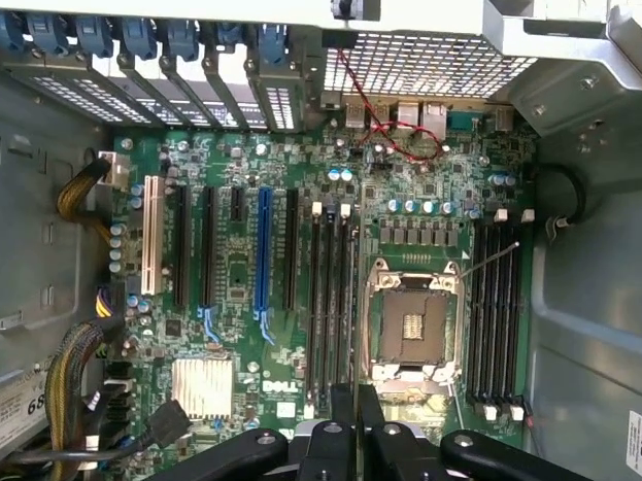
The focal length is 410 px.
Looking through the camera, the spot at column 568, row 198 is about 27.4 cm away.
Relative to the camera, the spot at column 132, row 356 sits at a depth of 30.6 cm.
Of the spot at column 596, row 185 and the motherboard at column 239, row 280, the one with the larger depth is the motherboard at column 239, row 280.
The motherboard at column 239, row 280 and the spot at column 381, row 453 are 22.5 cm apart.
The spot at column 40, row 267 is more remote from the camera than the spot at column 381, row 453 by 13.9 cm.
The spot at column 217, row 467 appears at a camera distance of 8.9 cm.
